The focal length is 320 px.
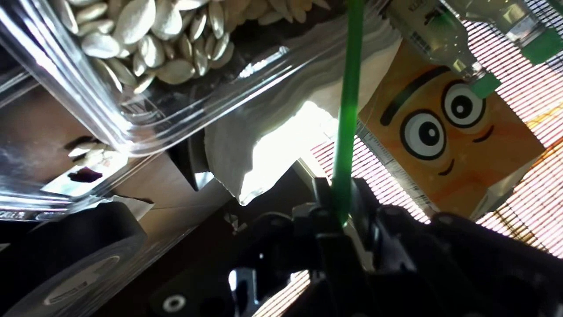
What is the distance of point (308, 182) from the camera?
1312mm

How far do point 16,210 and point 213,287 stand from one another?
230mm

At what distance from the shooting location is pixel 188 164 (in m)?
0.317

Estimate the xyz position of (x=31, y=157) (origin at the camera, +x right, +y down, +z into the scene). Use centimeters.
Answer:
(-15.8, -0.2, 20.2)

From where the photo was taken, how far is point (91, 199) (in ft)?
0.982

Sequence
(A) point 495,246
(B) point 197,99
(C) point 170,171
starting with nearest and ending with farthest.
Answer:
(A) point 495,246 → (B) point 197,99 → (C) point 170,171

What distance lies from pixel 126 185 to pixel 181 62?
0.222 meters

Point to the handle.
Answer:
(350, 93)

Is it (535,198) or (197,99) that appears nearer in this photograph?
(197,99)

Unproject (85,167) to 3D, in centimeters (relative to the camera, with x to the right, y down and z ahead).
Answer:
(-15.5, 0.5, 25.3)

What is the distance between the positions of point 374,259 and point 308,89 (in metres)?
0.138

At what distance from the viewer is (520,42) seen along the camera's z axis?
0.837 ft

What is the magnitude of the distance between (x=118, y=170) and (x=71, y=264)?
9.1 cm

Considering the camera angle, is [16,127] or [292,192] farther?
[292,192]

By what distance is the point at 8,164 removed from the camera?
194mm

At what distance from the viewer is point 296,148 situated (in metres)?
0.318

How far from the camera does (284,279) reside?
121 millimetres

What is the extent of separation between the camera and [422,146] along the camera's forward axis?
449 mm
